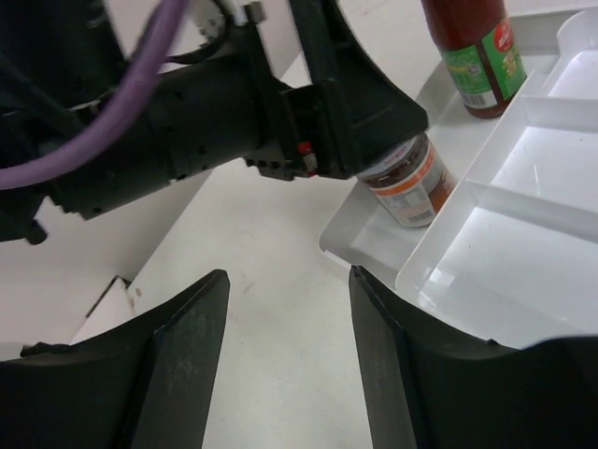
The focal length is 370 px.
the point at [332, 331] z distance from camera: 0.327 metres
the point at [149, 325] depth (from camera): 0.088 metres
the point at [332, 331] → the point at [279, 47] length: 0.594 metres
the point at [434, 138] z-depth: 0.362 metres
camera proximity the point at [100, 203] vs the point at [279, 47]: the point at [100, 203]
